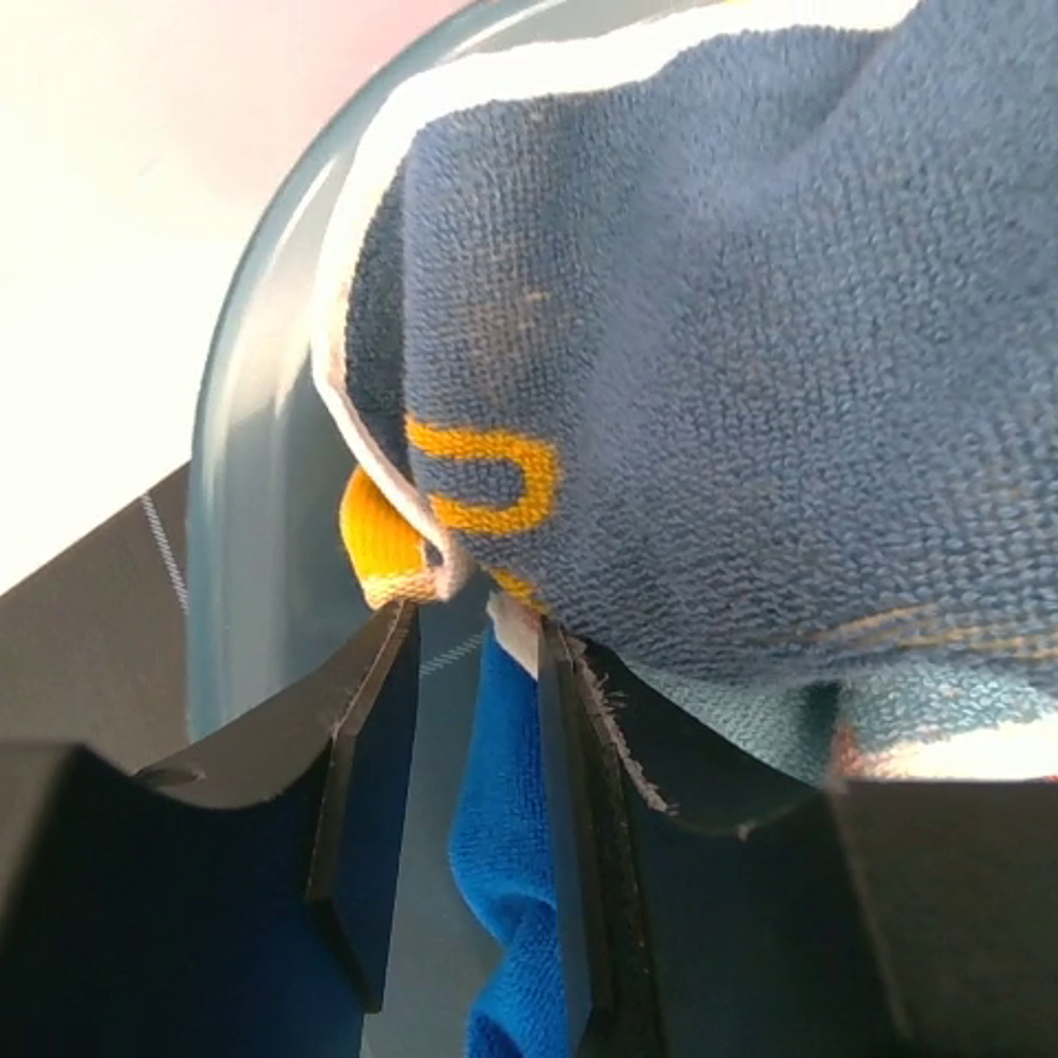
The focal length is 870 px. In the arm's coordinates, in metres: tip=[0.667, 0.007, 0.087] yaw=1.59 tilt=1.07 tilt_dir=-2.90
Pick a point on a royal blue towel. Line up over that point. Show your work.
Royal blue towel: at (499, 827)
Going straight down, the gripper lands at: (568, 640)
Offset right in the image ~ 0.000 m
Offset up in the image ~ -0.035 m
Image right, in the arm's axes = (cos(yaw), sin(yaw)) = (cos(1.59), sin(1.59)) = (-0.019, 1.000)
Image up, in the arm's axes = (-sin(yaw), cos(yaw)) = (-1.000, -0.019)
Move = offset right * image right + offset up * image up = 0.000 * (-0.019, 1.000) + (-0.035) * (-1.000, -0.019) = (0.035, 0.001) m
Goal = tip + move = (0.667, 0.007) + (0.035, 0.001) = (0.702, 0.008) m
Length of the move = sqrt(0.035**2 + 0.001**2) = 0.035 m
Already lined up (within 0.02 m)? 0.035 >= 0.02, so no
